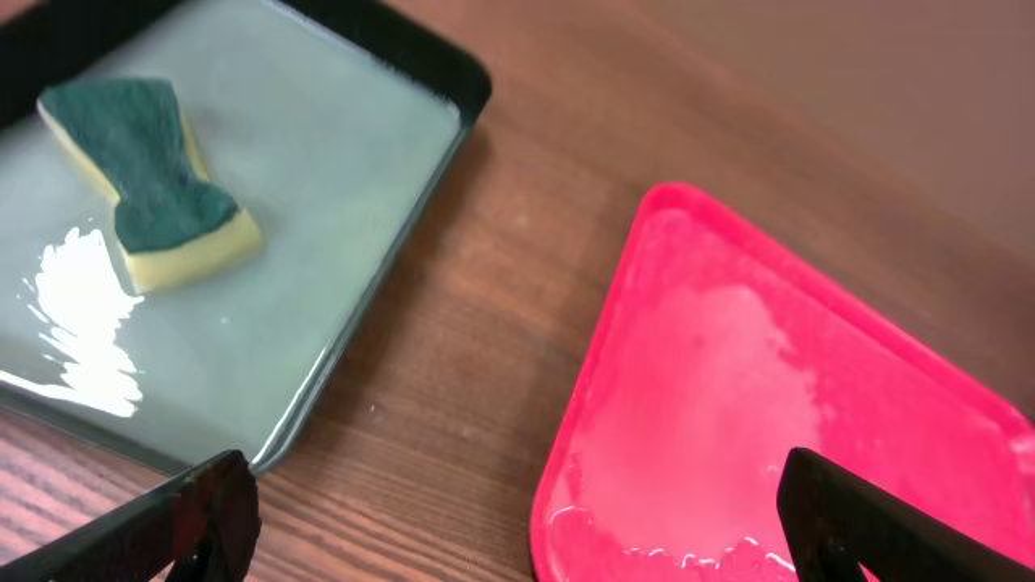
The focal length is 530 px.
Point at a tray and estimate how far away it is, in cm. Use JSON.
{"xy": [332, 97], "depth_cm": 31.1}
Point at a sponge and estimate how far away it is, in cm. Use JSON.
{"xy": [188, 233], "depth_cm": 21.6}
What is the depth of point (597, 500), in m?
0.269
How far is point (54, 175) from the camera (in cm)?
23.2
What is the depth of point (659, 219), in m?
0.377
